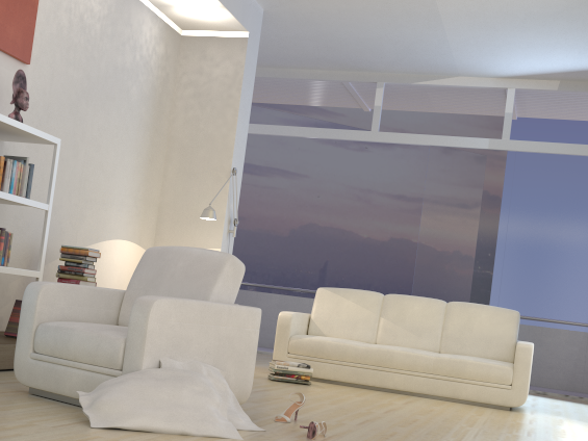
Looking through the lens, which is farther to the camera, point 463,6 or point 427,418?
point 463,6

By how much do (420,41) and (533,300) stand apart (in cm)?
320

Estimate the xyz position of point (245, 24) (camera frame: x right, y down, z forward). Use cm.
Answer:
(-48, -189, 900)

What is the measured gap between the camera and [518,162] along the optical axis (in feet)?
35.7

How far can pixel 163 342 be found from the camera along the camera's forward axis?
4.21 metres

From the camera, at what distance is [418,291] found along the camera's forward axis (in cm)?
1099

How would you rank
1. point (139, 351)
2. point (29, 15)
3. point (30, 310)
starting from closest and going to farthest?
point (139, 351) < point (30, 310) < point (29, 15)

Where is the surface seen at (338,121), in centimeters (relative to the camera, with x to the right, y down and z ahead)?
(82, -183, 1721)

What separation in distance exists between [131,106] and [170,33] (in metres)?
1.07

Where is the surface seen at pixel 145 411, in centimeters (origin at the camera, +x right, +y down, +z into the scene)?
(-63, 81, 385)

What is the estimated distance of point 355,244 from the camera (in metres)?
16.8

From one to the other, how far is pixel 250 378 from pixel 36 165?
301 centimetres

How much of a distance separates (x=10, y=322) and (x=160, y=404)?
8.48ft

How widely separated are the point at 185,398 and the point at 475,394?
4157 mm

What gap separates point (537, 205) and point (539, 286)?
931mm

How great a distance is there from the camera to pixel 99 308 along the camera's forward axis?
16.1 feet

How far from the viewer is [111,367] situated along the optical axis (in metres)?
4.22

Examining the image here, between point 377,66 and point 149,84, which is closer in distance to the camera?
point 149,84

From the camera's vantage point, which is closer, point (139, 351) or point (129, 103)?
point (139, 351)

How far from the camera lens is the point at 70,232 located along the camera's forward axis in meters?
7.48

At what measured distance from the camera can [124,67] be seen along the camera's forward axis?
817 centimetres

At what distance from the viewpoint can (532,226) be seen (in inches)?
423

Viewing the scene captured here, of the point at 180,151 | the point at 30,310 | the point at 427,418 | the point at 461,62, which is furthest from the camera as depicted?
the point at 461,62
